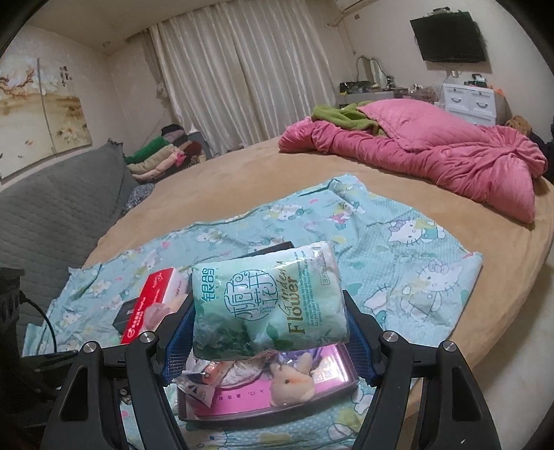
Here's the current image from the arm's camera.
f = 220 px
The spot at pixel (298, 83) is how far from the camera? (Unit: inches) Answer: roughly 100.8in
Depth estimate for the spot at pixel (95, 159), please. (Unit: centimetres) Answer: roughly 116.3cm
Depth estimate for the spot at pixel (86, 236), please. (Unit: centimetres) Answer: roughly 85.2cm
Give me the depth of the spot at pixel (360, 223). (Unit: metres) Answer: roughly 0.434m
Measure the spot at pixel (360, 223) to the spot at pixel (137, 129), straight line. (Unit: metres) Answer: roughly 2.992m
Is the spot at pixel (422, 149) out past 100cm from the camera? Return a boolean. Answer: false
